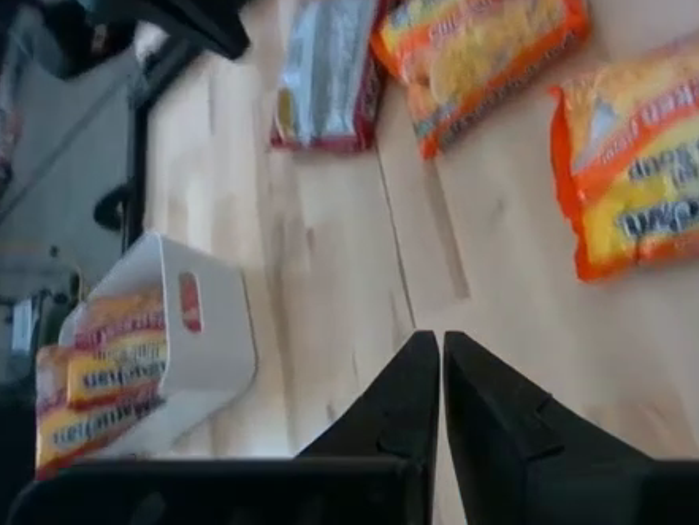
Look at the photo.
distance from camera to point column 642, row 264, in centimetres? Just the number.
23.8
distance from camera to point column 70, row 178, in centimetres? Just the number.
376.9
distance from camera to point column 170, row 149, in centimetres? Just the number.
64.9
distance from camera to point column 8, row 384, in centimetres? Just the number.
324.2
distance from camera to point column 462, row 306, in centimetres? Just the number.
30.7
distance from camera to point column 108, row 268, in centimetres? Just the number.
293.3
